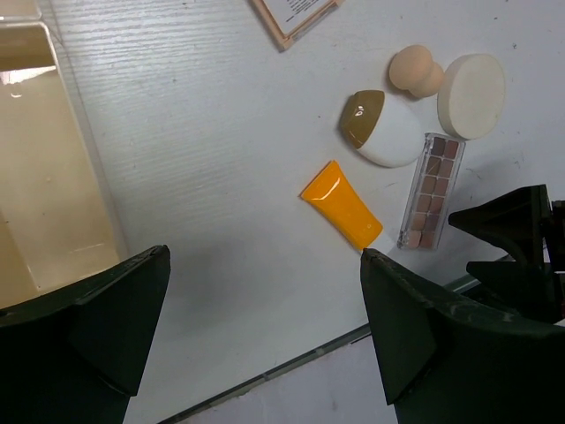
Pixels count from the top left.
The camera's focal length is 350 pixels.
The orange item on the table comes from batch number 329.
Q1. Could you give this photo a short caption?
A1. Cosmetics beside a tan bin

Q2. distance from the palette at pixel (430, 189) to the tube at pixel (343, 206), in cm?
A2. 12.2

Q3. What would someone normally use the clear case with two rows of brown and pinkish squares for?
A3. It is normally used for applying coloured makeup such as eyeshadow.

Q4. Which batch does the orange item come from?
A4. The orange item comes from batch number 329.

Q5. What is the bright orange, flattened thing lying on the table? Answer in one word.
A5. Tube

